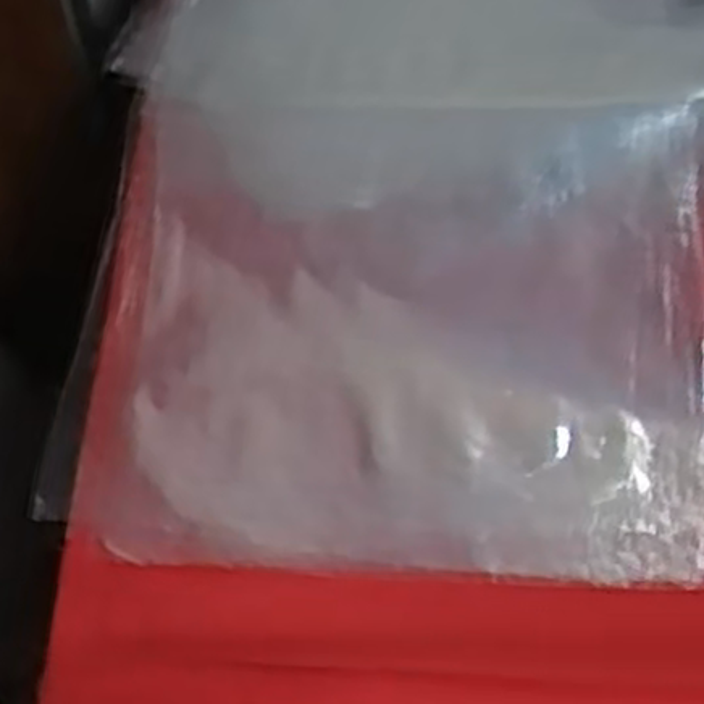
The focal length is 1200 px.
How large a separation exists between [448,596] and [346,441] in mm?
76

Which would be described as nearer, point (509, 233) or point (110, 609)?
point (110, 609)

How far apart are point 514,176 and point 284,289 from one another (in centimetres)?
10.8

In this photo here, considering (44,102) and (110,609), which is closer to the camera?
(110,609)

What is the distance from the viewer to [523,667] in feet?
1.387

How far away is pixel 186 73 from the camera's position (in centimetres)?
58.9

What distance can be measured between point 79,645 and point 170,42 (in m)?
0.319

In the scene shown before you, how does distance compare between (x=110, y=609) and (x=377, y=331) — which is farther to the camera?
(x=377, y=331)

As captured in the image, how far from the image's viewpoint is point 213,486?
0.469 meters

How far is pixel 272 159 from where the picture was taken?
1.822 feet

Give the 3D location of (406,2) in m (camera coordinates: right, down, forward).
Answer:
(0.024, -0.165, 0.586)

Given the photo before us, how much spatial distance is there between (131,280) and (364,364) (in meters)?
0.112

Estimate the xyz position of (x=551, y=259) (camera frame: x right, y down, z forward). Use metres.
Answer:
(0.081, -0.038, 0.516)

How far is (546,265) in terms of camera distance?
51.6 cm

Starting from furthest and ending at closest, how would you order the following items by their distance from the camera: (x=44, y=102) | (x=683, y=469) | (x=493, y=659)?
(x=44, y=102), (x=683, y=469), (x=493, y=659)

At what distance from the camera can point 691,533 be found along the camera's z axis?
457 mm

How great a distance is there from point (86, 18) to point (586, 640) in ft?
2.101

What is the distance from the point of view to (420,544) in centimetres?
45.7

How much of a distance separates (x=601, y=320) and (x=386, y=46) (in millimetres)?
170

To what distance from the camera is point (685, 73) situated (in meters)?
0.535

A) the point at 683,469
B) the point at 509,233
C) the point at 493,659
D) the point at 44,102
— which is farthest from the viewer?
the point at 44,102

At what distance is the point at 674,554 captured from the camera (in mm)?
452

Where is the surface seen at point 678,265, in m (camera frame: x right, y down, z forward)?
(0.129, -0.034, 0.505)
